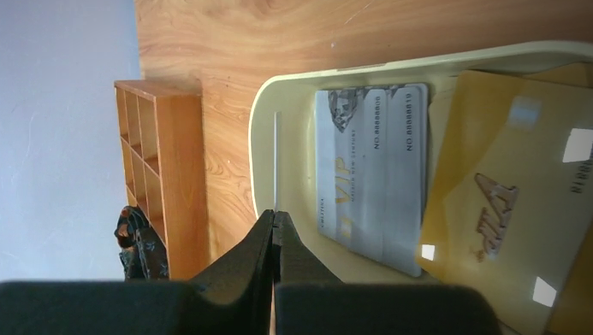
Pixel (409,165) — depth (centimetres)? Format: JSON {"answer_cm": 16.3}
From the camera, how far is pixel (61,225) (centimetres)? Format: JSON {"answer_cm": 64.2}
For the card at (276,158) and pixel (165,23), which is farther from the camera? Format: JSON {"answer": "pixel (165,23)"}
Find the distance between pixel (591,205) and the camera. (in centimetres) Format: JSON {"answer_cm": 10.8}
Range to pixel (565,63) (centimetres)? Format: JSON {"answer_cm": 10.8}
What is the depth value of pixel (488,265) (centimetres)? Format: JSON {"answer_cm": 13.8}
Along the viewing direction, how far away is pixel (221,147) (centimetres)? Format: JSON {"answer_cm": 37.0}
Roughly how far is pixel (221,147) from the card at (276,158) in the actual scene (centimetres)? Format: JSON {"answer_cm": 16.2}
